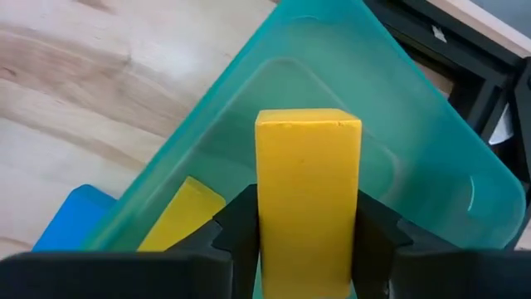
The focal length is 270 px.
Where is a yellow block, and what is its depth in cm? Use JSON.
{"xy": [307, 183], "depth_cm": 7.8}
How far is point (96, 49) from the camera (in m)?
0.131
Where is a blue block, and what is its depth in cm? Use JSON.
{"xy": [70, 219], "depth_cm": 12.8}
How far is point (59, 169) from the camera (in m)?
0.138
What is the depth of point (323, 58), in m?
0.149
